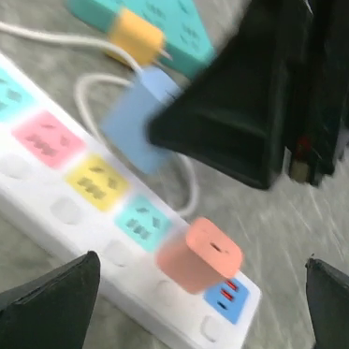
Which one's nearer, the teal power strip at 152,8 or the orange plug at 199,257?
The orange plug.
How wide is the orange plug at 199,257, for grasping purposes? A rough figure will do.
0.05 m.
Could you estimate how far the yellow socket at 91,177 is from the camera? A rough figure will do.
0.25 m.
